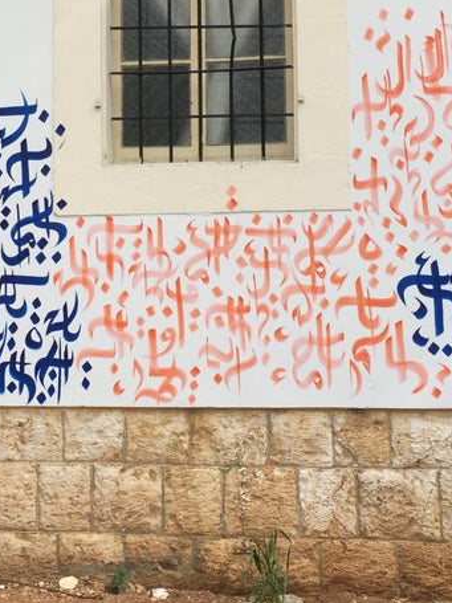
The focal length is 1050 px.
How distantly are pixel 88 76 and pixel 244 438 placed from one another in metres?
2.22

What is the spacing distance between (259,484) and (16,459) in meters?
1.36

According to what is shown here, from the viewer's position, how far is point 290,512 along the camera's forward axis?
19.1 ft

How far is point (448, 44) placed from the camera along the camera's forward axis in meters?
5.78

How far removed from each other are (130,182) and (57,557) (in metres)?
2.13

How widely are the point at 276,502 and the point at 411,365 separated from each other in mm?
1039

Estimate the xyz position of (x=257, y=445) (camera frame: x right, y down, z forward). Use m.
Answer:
(0.17, 0.78, 5.81)

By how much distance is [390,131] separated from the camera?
581 centimetres

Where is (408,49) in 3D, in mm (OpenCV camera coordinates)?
(1013, -1396, 5798)

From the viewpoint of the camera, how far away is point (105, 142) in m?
5.98

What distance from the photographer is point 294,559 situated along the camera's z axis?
229 inches

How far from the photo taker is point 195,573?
19.2 feet

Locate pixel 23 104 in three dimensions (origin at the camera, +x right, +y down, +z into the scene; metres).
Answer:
(-1.18, -1.14, 5.95)

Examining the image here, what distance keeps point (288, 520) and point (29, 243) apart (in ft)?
6.85

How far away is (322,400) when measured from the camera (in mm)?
5791

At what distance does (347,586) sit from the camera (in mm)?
5796

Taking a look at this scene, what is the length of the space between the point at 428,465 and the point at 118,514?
1697mm

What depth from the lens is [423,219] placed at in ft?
19.0
